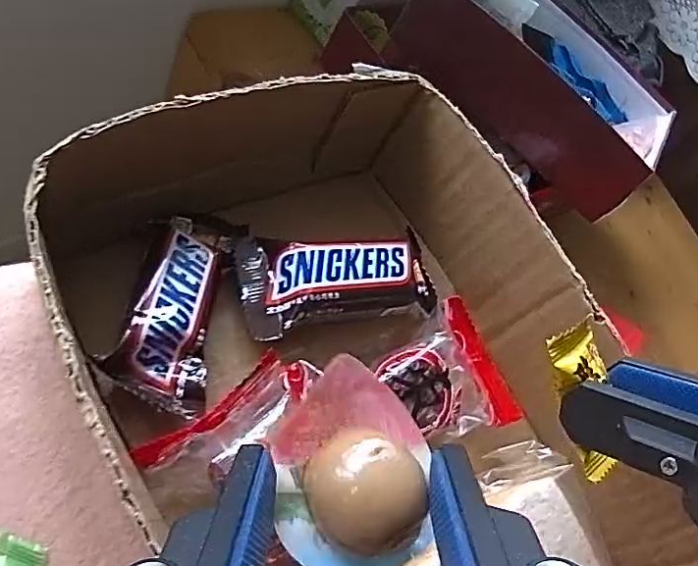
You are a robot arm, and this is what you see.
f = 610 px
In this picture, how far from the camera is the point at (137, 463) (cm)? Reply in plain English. The depth is 17.8 cm.
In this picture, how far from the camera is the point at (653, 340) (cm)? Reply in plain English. The depth is 73.1 cm.
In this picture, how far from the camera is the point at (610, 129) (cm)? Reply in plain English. The depth is 55.6 cm.
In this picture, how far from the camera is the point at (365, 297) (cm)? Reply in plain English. The depth is 22.8 cm.
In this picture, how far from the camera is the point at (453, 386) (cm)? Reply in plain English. The depth is 21.6 cm.
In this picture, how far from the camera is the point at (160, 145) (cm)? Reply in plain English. The depth is 19.6 cm.
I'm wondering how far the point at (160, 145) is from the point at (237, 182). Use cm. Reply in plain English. Around 4.9 cm, point to point.
